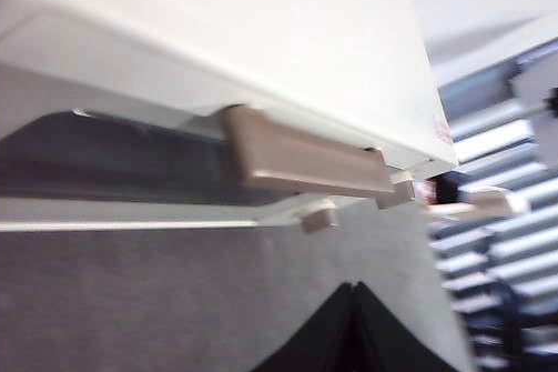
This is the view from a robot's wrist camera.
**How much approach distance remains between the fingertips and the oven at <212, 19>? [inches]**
1.9

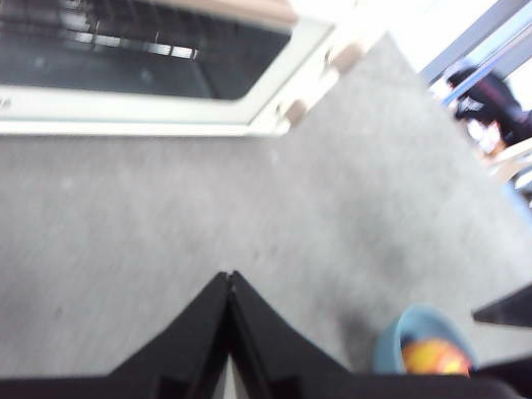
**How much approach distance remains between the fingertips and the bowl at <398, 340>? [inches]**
9.1

